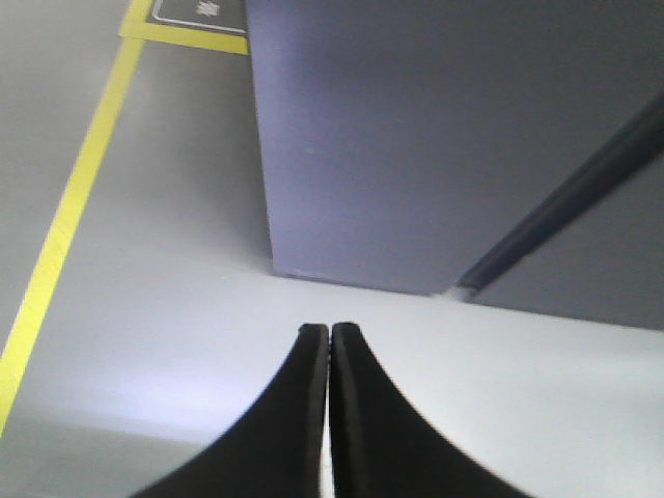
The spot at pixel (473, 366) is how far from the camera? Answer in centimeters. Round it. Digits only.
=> 106
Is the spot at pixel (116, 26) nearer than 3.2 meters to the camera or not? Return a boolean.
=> true
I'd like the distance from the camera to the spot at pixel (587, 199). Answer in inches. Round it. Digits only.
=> 25
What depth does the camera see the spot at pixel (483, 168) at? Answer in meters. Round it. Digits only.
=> 0.61
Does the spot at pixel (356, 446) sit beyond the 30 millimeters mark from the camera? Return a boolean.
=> true
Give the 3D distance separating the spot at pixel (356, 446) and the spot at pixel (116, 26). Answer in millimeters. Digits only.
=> 1513
